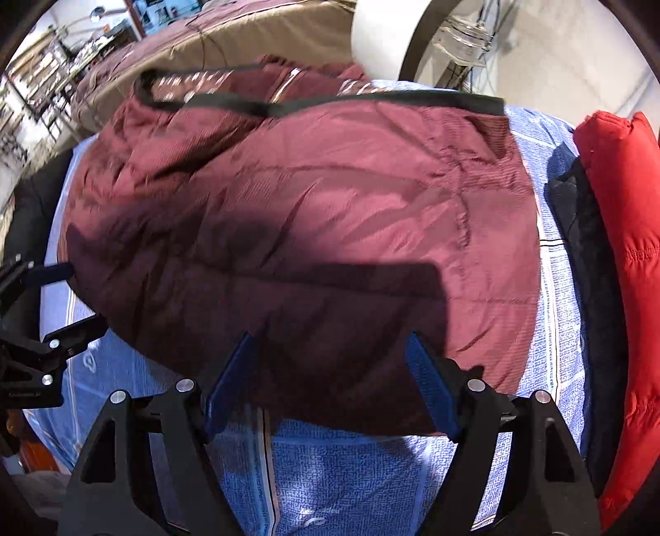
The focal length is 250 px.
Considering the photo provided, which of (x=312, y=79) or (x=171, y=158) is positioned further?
(x=312, y=79)

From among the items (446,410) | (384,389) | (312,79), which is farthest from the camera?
(312,79)

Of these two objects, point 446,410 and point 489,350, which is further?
point 489,350

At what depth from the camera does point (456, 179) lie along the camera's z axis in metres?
0.17

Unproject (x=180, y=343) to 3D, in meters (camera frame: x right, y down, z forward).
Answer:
(-0.099, 0.050, 0.141)

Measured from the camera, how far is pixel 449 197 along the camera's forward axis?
16.2 centimetres

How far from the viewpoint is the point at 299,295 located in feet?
0.48

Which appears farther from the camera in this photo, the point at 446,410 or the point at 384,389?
the point at 384,389

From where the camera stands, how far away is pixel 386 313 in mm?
143

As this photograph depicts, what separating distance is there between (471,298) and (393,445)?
14.8 cm

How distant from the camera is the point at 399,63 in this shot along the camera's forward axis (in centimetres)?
50.4

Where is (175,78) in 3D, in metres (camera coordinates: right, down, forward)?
(-0.185, -0.226, 0.193)

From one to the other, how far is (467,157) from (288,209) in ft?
0.47

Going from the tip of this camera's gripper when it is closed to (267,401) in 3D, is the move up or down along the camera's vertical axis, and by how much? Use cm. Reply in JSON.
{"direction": "down", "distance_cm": 4.7}

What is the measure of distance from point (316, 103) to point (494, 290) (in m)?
0.20

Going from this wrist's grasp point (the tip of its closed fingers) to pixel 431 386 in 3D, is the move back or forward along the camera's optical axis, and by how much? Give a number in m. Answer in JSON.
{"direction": "back", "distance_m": 0.047}

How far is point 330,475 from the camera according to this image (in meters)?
0.17

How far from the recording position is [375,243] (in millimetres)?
152

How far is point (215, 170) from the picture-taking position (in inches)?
6.95

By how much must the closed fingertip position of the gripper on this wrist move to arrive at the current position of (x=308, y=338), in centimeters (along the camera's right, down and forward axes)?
(-1.4, 0.3, 1.0)

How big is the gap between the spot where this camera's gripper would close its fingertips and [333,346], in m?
0.01

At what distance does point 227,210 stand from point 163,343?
0.10m

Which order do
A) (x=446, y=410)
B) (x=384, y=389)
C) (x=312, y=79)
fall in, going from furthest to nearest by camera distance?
(x=312, y=79) → (x=384, y=389) → (x=446, y=410)

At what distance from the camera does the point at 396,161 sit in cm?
16.6

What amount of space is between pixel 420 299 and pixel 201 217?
0.15 meters

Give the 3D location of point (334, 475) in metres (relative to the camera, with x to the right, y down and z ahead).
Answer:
(0.003, 0.190, 0.174)

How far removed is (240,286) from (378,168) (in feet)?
0.40
